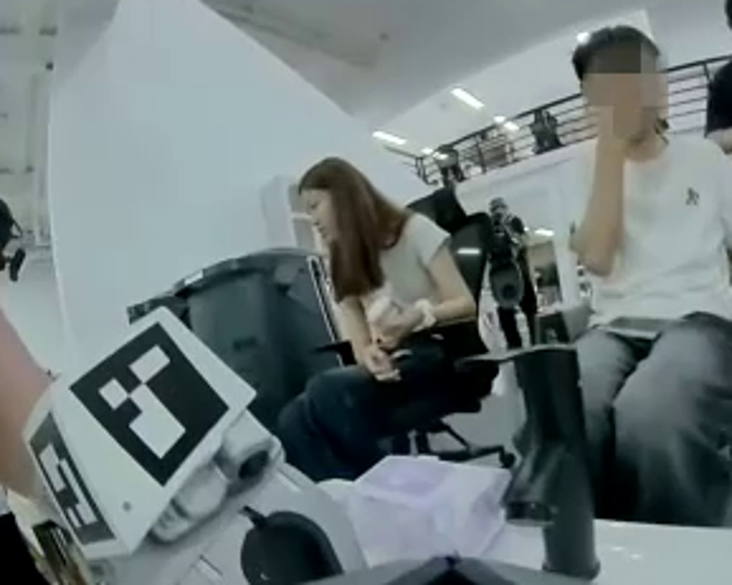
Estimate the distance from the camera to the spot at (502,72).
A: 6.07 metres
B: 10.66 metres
A
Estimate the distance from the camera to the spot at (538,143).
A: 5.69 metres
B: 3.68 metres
A
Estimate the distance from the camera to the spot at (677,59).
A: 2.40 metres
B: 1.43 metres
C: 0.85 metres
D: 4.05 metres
D
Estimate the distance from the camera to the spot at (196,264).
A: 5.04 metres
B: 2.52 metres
B
